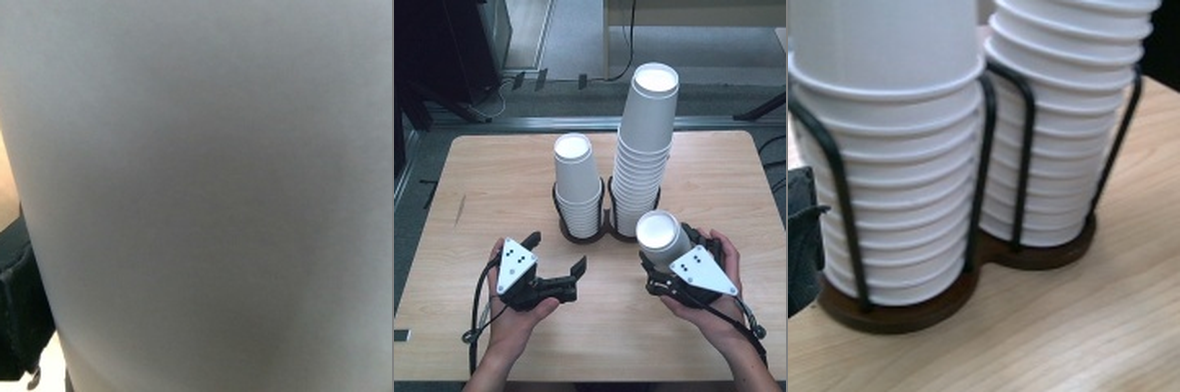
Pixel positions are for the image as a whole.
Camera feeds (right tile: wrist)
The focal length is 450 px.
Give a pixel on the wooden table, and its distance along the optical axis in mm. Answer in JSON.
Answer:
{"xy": [1129, 339], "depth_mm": 262}

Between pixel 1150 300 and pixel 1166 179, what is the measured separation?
0.155m

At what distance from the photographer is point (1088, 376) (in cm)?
24.0

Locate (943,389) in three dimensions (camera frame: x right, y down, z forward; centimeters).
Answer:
(-2.0, 9.7, 22.8)

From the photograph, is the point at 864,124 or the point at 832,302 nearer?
the point at 864,124

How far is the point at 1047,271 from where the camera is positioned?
29.7 centimetres

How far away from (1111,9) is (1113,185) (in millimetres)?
205

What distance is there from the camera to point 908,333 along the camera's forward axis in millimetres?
251

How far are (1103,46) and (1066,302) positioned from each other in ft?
0.505

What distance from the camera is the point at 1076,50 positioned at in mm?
217

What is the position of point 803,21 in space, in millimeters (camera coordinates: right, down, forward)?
(-69, -66, 167)

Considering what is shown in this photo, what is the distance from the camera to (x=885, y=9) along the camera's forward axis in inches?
6.23

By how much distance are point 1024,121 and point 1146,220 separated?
16.6cm

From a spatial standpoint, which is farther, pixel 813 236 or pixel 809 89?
pixel 809 89

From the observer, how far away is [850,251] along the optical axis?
0.701 ft

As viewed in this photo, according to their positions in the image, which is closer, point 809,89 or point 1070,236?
point 809,89

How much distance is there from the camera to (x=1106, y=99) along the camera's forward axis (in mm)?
243

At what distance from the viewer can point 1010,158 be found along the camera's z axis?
0.262m
